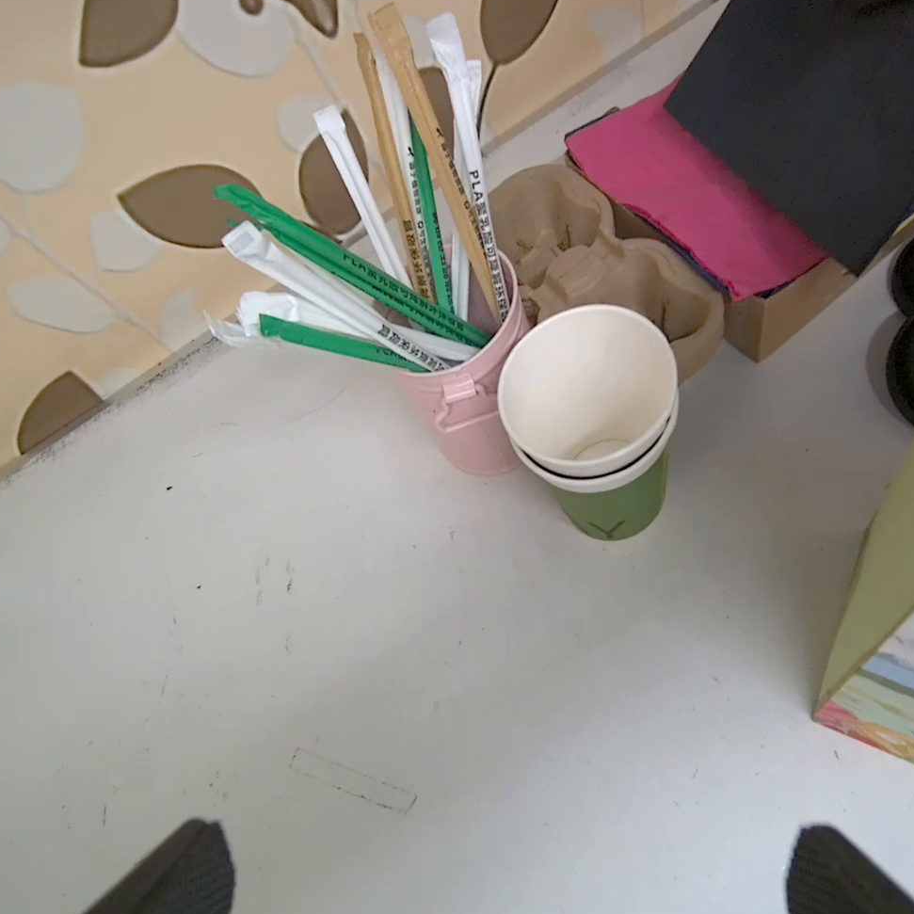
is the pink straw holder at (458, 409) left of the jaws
Yes.
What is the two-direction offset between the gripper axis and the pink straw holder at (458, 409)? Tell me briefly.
It's 2.7 cm to the left and 3.3 cm down.
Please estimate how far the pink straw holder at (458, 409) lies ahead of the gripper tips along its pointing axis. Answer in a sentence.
The gripper's remaining advance to be level with the pink straw holder at (458, 409) is 29.9 cm.
